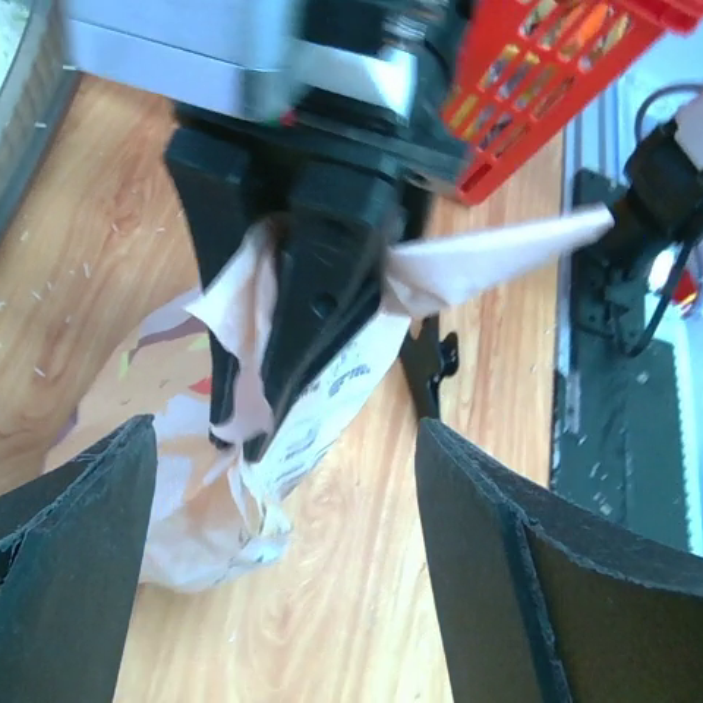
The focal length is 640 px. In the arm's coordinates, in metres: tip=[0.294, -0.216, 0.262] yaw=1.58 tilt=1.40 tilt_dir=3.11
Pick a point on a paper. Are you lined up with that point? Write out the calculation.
Paper: at (221, 526)
Going straight down, the gripper lands at: (215, 538)
Gap right in the image ≈ 0.001 m
Gap up in the image ≈ 0.004 m
Image right, in the arm's axes = (cos(yaw), sin(yaw)) = (cos(1.58), sin(1.58)) = (-0.009, 1.000)
Image up, in the arm's axes = (-sin(yaw), cos(yaw)) = (-1.000, -0.009)
Move = gap right · image right + gap up · image up = 0.001 · (-0.009, 1.000) + 0.004 · (-1.000, -0.009) = (-0.004, 0.001) m
Target = tip + move = (0.294, -0.216) + (-0.004, 0.001) = (0.290, -0.215) m
Length of the move = √((-0.004)² + 0.001²) = 0.004 m
Lined up (within 0.02 m)? 0.004 < 0.02, so yes
